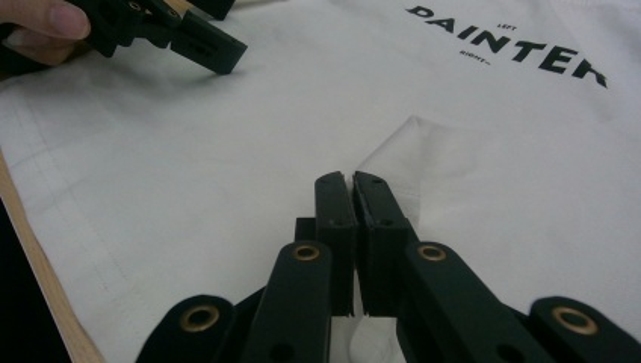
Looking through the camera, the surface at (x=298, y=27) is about 0.248 metres away.
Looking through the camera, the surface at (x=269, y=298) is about 0.060 metres away.
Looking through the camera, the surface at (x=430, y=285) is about 0.063 metres away.
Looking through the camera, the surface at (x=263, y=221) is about 0.145 metres away.
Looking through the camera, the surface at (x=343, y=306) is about 0.083 metres away.
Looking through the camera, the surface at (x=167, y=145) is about 0.173 metres away.
